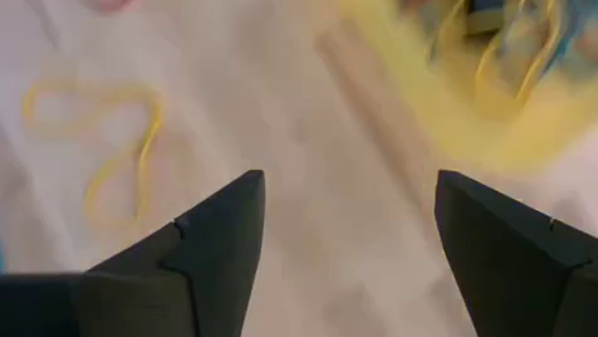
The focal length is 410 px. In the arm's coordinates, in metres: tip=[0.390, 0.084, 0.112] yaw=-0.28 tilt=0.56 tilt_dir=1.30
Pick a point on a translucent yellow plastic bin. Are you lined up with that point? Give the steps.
Translucent yellow plastic bin: at (510, 143)
Spot straight below the gripper: (341, 199)
Gap right in the picture ≈ 0.100 m
Gap up in the picture ≈ 0.032 m
Picture right, in the arm's axes = (cos(yaw), sin(yaw)) = (cos(-0.28), sin(-0.28)) = (0.961, -0.276)
Picture up, in the arm's axes = (-sin(yaw), cos(yaw)) = (0.276, 0.961)
Move = gap right * picture right + gap up * picture up = 0.100 * (0.961, -0.276) + 0.032 * (0.276, 0.961) = (0.105, 0.003) m
New position = tip + move = (0.390, 0.084) + (0.105, 0.003) = (0.495, 0.087) m
Length of the move = sqrt(0.105^2 + 0.003^2) = 0.105 m
Lined up (within 0.02 m)? 0.105 >= 0.02, so no
